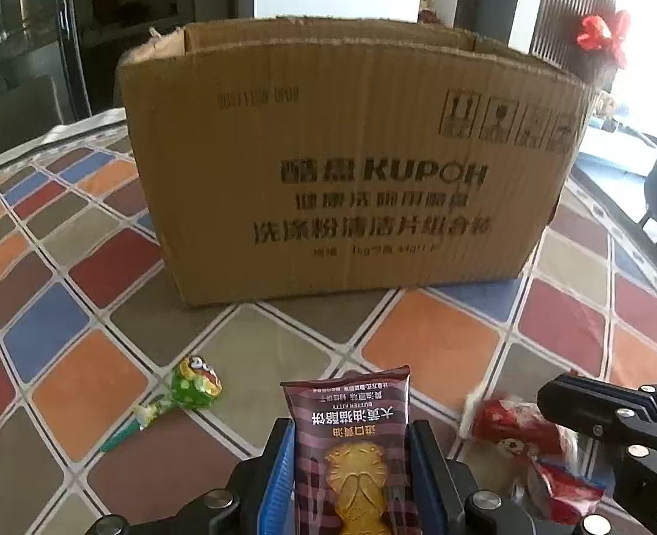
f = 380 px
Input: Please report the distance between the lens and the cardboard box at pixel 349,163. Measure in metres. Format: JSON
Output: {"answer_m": 0.167}
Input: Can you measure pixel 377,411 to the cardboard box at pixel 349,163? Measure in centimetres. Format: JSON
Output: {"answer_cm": 10.9}
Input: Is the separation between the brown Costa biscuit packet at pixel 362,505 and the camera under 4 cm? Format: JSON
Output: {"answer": false}
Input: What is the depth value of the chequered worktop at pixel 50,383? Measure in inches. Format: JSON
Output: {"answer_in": 7.1}
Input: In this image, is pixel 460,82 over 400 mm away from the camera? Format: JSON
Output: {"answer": false}
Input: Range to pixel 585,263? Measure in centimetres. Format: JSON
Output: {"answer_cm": 27.5}
